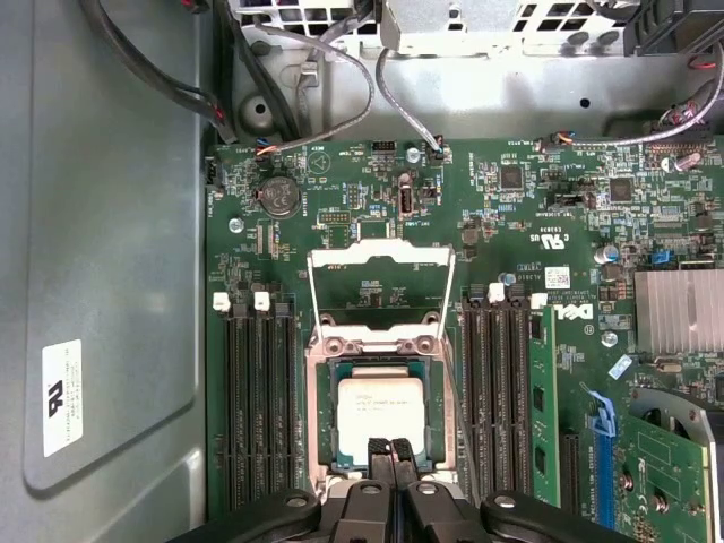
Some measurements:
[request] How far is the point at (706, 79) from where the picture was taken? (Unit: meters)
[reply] Close to 0.253 meters.
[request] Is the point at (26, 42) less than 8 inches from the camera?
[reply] yes
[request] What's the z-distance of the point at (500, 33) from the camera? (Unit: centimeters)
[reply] 15.8 centimeters from the camera.
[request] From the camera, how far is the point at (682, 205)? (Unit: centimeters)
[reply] 23.6 centimeters, roughly.
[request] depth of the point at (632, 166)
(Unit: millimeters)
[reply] I'd say 237 millimeters.
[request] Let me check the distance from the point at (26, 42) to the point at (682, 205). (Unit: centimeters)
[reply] The distance is about 28.6 centimeters.
